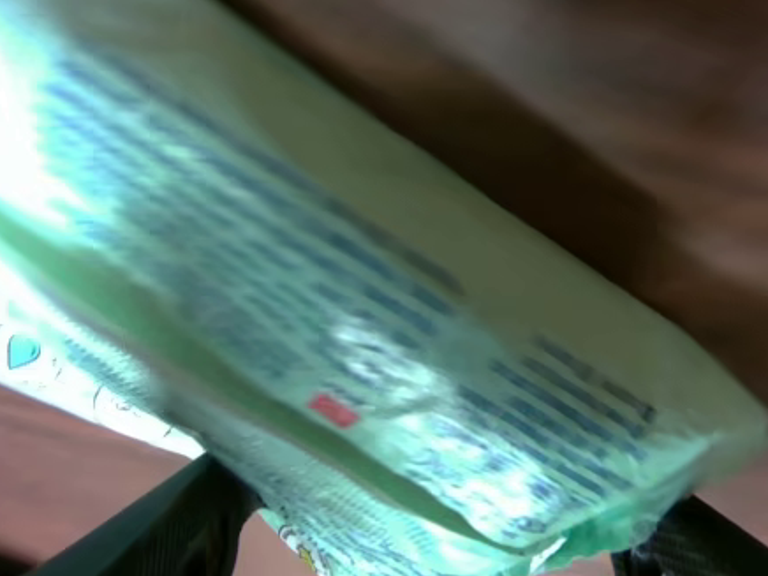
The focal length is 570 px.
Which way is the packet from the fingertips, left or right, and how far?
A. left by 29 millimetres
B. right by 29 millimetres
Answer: A
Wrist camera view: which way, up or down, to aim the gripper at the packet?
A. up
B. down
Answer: A
